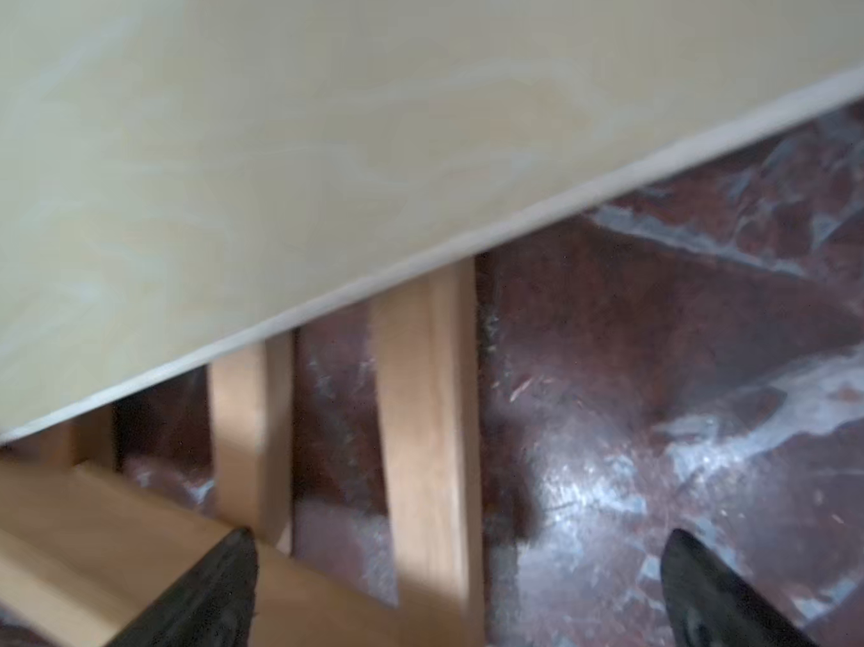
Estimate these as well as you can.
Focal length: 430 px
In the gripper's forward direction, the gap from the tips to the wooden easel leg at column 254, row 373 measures 3 cm.
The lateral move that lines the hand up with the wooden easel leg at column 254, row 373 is 6 cm left.
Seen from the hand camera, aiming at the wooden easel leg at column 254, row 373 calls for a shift up.
